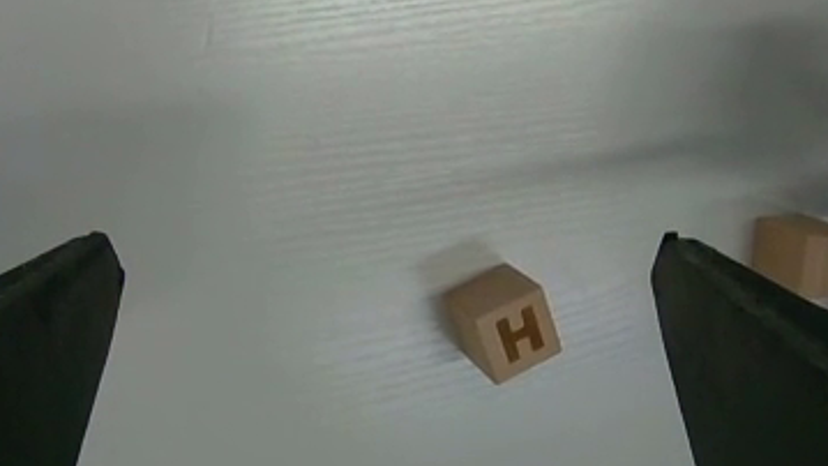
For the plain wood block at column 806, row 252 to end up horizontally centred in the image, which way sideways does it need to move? left
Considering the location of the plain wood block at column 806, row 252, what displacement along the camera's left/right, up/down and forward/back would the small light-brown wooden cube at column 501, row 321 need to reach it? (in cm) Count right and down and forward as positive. (13.3, -1.9, 4.8)
